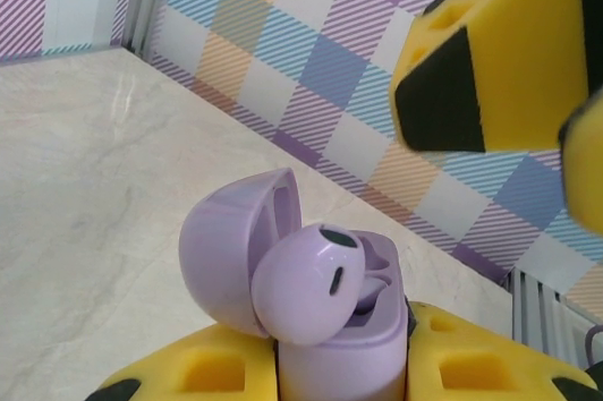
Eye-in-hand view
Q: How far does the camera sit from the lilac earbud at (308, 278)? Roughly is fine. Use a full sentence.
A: The camera is separated from the lilac earbud at (308, 278) by 6cm.
